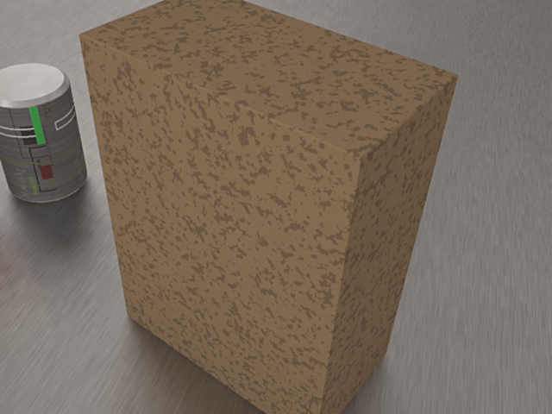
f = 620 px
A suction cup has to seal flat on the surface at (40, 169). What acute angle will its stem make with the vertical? 90°
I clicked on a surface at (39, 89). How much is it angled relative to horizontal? 0°
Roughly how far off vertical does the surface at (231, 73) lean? 90°
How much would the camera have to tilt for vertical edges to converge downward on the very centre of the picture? 50°
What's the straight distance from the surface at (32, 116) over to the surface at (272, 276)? 29.6 centimeters
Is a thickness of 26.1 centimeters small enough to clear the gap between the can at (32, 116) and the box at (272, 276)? nope
